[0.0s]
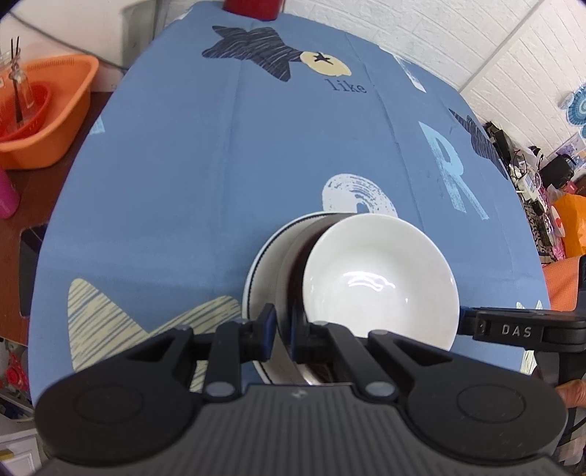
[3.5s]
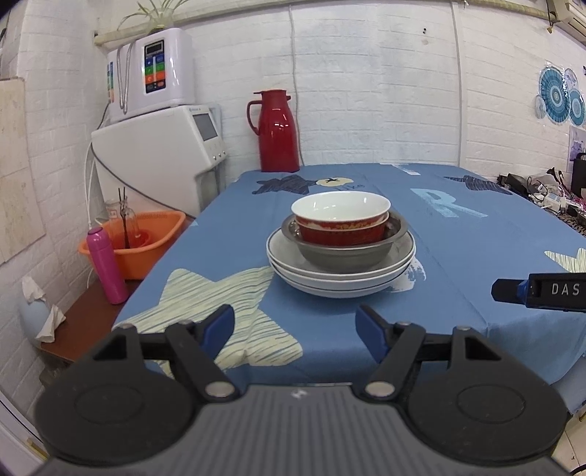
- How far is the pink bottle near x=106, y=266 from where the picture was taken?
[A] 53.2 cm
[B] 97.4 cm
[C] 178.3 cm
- A
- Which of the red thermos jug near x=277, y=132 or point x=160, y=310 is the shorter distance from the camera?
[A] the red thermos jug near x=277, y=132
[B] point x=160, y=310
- B
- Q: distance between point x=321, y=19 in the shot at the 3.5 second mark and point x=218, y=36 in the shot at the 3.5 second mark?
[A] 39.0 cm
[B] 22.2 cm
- A
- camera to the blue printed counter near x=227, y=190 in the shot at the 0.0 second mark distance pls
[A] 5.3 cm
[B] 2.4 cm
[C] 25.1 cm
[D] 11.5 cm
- C
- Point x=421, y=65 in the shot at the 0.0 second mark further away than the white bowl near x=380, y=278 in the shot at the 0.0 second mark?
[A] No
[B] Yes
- B
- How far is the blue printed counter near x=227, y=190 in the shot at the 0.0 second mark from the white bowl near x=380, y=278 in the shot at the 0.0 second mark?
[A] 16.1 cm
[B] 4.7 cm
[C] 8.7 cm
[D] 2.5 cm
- A
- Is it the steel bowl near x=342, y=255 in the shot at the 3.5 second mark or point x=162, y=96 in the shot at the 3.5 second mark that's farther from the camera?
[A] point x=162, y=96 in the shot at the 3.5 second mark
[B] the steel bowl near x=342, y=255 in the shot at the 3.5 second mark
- A
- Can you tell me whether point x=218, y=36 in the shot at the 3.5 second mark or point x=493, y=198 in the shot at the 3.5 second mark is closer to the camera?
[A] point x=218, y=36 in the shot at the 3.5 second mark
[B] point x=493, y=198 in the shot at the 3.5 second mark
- B
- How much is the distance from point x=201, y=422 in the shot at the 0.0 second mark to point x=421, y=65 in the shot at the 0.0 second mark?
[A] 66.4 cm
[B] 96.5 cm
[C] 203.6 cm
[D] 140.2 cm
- B
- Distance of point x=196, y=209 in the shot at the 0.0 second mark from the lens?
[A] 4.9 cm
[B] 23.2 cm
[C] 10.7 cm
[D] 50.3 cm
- B
